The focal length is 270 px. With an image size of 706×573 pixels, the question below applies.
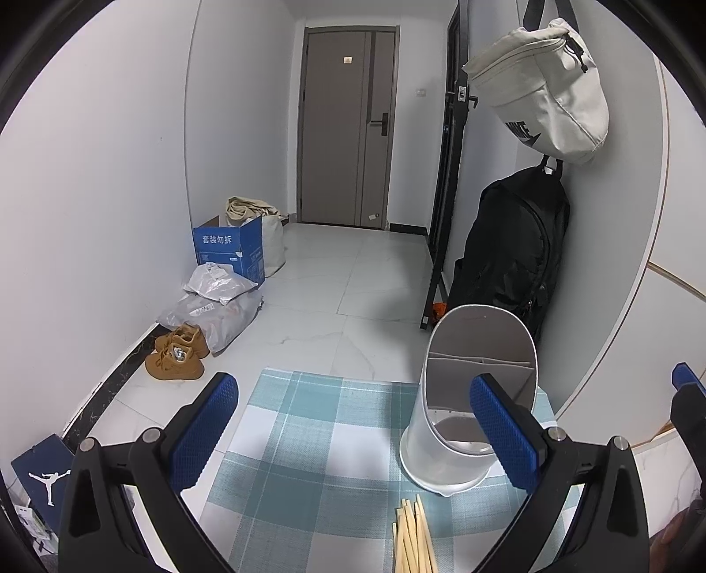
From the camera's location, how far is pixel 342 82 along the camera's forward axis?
1.772 meters

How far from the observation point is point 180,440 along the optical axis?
0.062 meters

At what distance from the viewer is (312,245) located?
1.997 m

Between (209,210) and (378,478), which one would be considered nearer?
(378,478)

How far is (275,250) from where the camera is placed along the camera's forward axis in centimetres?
149.0

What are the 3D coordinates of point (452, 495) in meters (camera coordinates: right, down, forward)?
(0.110, 0.213, 0.227)

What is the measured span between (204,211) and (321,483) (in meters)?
1.378

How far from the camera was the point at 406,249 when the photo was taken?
6.711 ft

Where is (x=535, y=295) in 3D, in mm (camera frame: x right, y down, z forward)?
(309, -9, 386)

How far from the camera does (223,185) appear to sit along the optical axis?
1.327 meters

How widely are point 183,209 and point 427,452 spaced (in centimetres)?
130.4

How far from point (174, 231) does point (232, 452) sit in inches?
43.54

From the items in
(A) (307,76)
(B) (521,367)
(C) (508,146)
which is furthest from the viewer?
(A) (307,76)

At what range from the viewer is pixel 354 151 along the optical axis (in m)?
2.115

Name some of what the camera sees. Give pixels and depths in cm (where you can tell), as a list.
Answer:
- black backpack (516, 254): 37.7 cm
- chopsticks (412, 537)
- white wall (627, 264)

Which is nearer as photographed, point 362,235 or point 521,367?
point 521,367

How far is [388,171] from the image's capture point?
85.21 inches

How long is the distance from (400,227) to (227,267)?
1692mm
